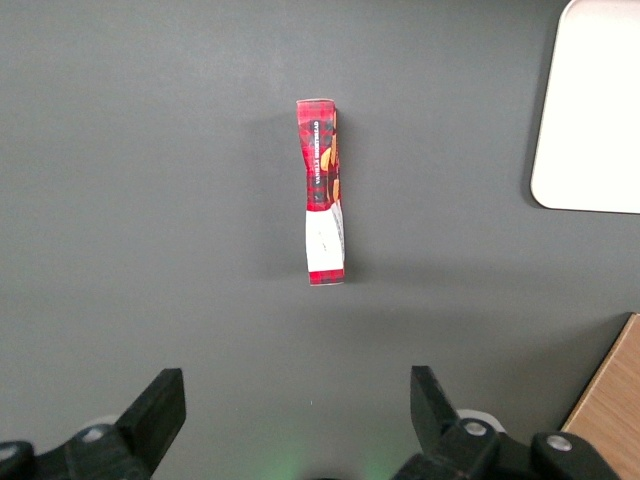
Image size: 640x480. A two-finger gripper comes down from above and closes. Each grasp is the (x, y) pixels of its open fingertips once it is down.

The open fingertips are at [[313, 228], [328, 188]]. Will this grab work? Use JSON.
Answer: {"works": false, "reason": "too_narrow"}

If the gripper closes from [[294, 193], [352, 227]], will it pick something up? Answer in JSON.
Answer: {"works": true}

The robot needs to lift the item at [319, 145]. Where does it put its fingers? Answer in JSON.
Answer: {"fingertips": [[299, 196], [341, 194]]}

